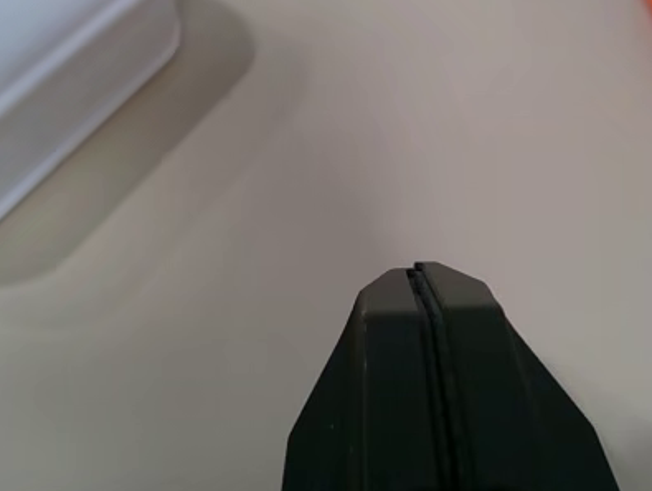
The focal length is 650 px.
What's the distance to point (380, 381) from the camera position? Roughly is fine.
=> 6 cm
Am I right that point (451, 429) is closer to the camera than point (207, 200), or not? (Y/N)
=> Y
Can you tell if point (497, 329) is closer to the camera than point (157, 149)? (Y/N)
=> Y
